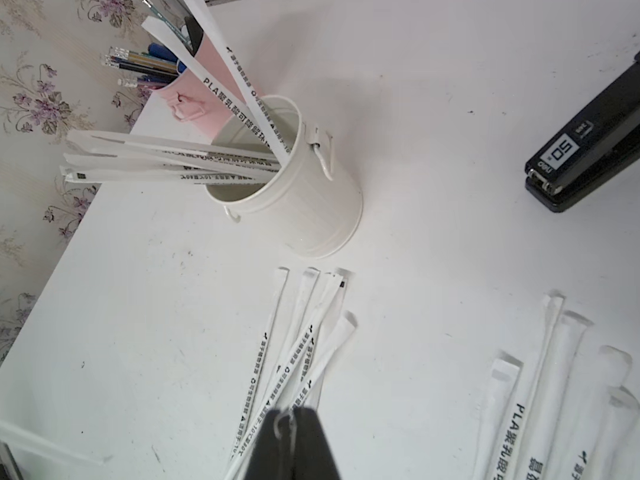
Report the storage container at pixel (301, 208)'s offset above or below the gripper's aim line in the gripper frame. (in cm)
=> For the arm to point straight at the storage container at pixel (301, 208), its up/down shift in the end effector's frame is 5.4cm down.
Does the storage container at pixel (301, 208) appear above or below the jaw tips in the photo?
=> In the photo, the storage container at pixel (301, 208) is above the jaw tips.
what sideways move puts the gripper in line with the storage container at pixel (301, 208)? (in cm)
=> Roughly 1.2cm right for the storage container at pixel (301, 208).
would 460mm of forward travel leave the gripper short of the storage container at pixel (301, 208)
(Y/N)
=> N
